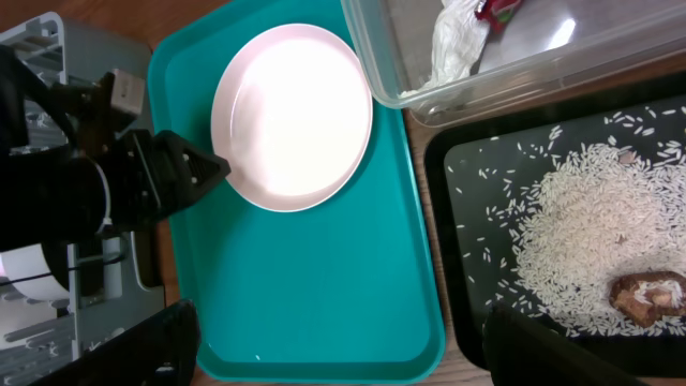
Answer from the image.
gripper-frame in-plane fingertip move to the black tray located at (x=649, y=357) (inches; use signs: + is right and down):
8.7, 5.5
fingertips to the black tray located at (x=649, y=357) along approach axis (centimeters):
10.5
